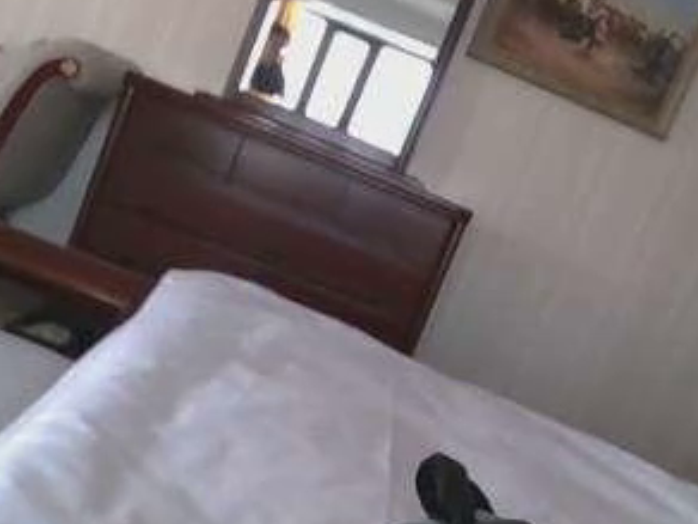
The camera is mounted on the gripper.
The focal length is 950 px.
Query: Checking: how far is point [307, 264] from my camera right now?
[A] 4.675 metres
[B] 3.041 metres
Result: [B]
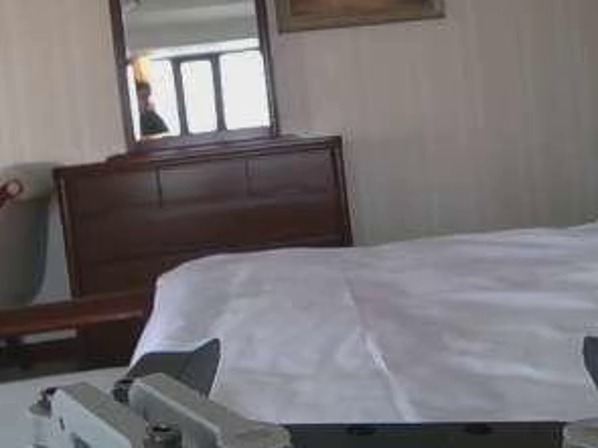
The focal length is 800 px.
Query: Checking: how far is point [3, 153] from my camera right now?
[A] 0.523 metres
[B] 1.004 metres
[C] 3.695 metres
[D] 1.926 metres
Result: [C]
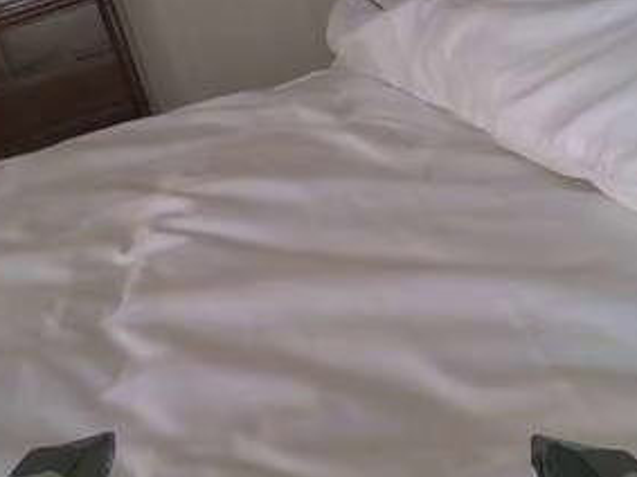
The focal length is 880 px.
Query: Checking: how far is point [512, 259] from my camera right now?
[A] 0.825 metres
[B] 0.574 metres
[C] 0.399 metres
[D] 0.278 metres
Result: [B]
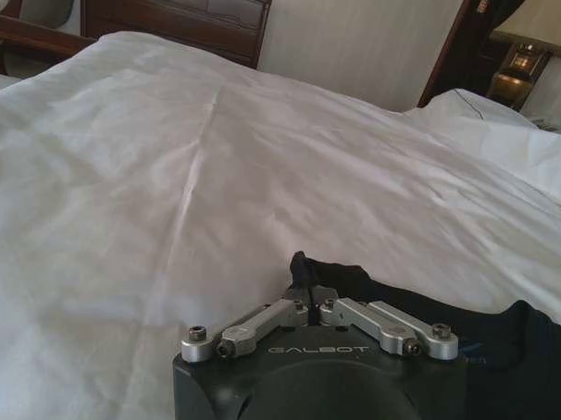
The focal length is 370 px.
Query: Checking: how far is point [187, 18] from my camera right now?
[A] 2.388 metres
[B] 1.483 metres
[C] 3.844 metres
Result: [A]
